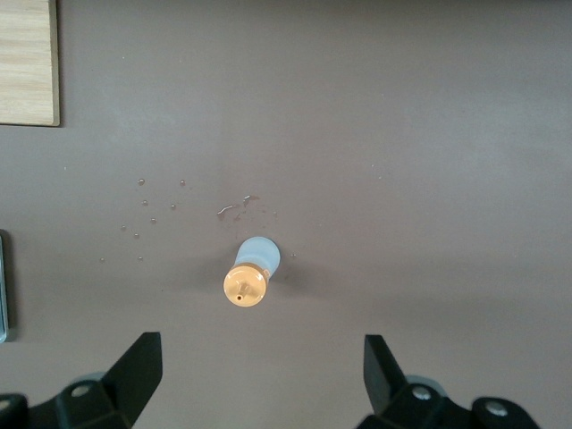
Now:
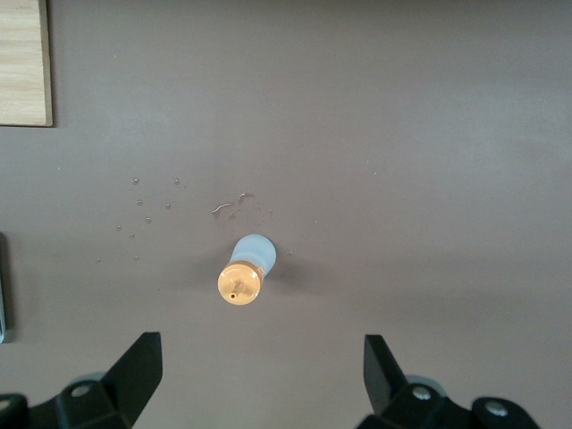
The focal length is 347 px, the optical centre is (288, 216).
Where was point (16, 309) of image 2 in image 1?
[19, 308]
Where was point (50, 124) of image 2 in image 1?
[57, 124]
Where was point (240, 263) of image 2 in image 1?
[246, 265]
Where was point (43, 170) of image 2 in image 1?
[49, 169]
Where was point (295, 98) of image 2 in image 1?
[301, 102]
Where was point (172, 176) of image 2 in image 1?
[177, 177]
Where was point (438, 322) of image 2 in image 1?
[440, 326]
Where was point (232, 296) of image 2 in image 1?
[239, 298]
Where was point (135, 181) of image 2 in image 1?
[141, 182]
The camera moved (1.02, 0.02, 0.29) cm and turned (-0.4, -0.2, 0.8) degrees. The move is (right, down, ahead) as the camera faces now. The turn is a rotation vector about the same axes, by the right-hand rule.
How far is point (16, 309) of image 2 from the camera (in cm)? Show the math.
Same point in image 1: (19, 308)
Lens distortion: small
With the camera's turn undone = (19, 308) rotated by (0.4, 0.2, -0.8) degrees = (23, 309)
Shift in x = 23 − 16 = 7 px, too small to triangulate
Depth by eye ≈ 61.1 cm
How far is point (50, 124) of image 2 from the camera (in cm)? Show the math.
Same point in image 1: (57, 124)
Lens distortion: small
With the camera's turn undone = (57, 124) rotated by (0.4, 0.2, -0.8) degrees = (57, 125)
Shift in x = 57 − 50 = 7 px, too small to triangulate
Depth by eye ≈ 55.9 cm
